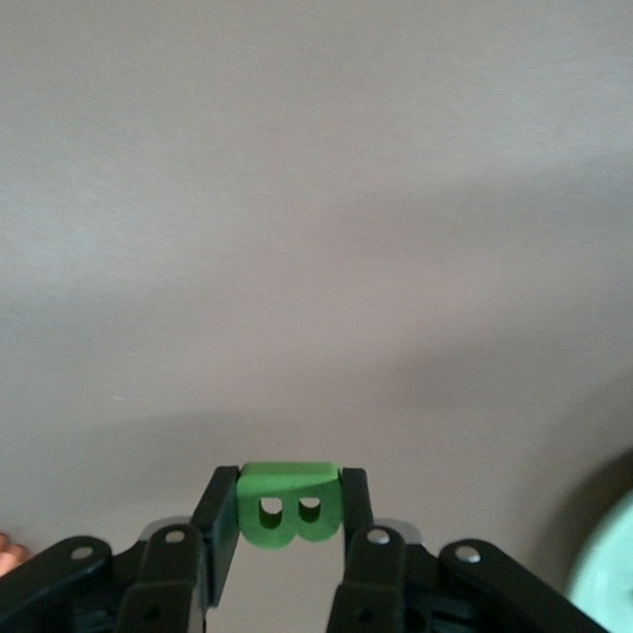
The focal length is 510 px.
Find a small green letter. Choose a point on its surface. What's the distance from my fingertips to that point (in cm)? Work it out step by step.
Where the fingertips would meet: pixel (288, 515), depth ~ 16.4 cm
Small green letter: pixel (306, 488), depth ~ 14.9 cm
Forward = object depth - fingertip depth = 14.9 - 16.4 = -1.5 cm
Right of the fingertips ~ 0.6 cm
Down from the fingertips ~ -1.4 cm
Straight-line distance = sqrt(forward**2 + right**2 + down**2) = sqrt((-1.5)**2 + 0.6**2 + (-1.4)**2) = 2.1 cm
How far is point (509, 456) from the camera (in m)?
0.264
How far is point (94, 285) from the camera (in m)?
0.249
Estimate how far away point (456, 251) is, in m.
0.243
